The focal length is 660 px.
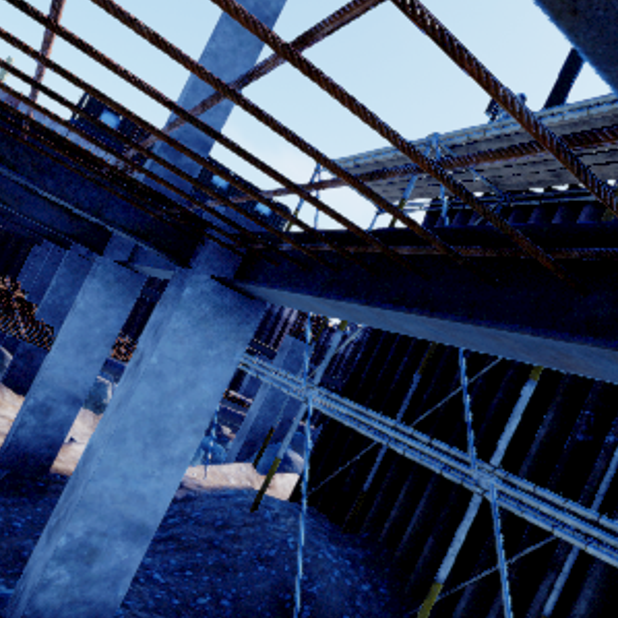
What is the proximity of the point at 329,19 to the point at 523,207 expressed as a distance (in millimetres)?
9115

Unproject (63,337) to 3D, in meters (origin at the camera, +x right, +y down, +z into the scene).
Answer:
(-3.21, 0.48, 9.66)

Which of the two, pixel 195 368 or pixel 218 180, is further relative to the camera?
pixel 218 180

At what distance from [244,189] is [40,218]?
750 centimetres

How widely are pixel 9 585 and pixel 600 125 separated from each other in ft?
25.1

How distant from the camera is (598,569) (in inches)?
229

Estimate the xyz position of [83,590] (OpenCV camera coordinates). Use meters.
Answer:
(-1.64, 2.11, 5.02)

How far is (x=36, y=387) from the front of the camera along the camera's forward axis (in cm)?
963

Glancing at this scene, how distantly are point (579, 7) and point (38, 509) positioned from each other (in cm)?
919

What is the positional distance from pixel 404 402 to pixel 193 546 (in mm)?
3623

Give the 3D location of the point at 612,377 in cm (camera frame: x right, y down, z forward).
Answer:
(92, 21, 188)

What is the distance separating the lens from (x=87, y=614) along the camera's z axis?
504 cm

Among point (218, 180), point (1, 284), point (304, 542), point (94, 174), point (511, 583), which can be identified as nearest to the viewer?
point (94, 174)

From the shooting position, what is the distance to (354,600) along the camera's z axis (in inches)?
297

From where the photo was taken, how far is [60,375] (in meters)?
9.68

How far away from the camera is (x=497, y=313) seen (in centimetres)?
233

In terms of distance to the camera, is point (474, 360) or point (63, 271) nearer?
point (474, 360)

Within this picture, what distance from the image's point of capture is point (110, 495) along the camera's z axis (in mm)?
5047

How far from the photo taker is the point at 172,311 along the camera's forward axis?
5174 millimetres

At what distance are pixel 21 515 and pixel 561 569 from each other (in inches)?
251

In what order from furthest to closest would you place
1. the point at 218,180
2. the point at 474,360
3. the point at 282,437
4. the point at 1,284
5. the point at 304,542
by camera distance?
the point at 218,180
the point at 282,437
the point at 1,284
the point at 474,360
the point at 304,542

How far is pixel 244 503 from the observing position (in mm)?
9269

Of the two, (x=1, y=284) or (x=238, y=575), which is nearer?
(x=238, y=575)
